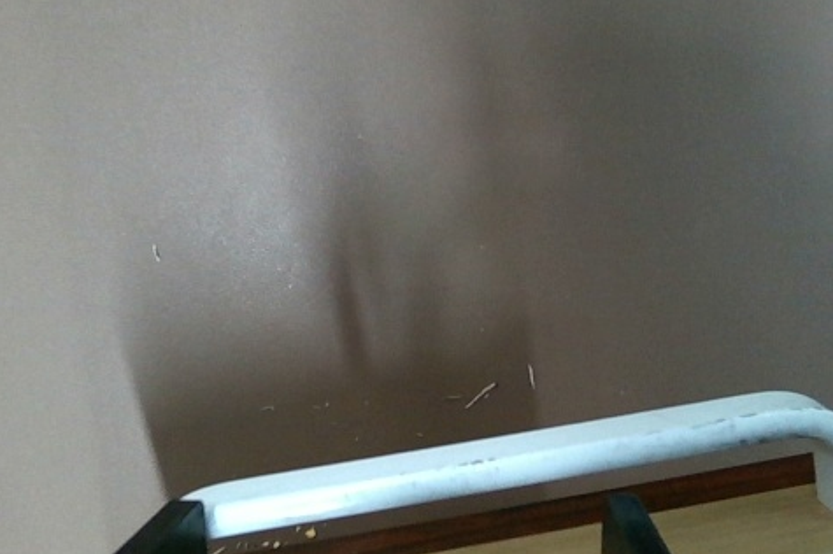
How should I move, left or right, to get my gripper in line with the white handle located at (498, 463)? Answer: right
